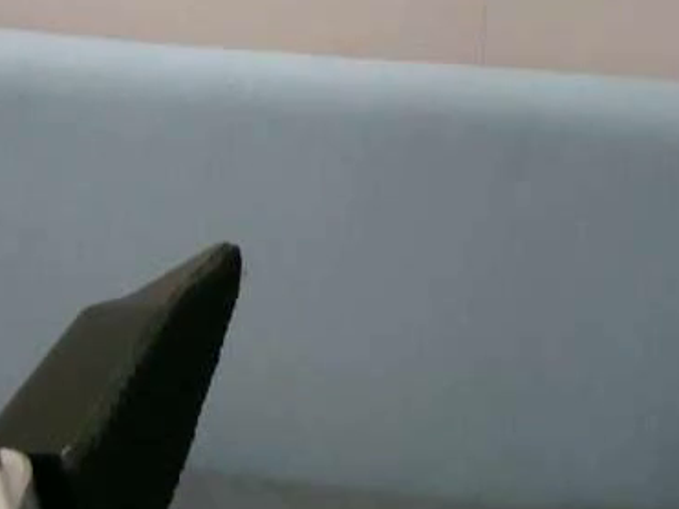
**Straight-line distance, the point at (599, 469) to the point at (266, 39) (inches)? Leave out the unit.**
19.7

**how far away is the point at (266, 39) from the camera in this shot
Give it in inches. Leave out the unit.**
25.4

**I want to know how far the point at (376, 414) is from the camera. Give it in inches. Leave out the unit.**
25.1

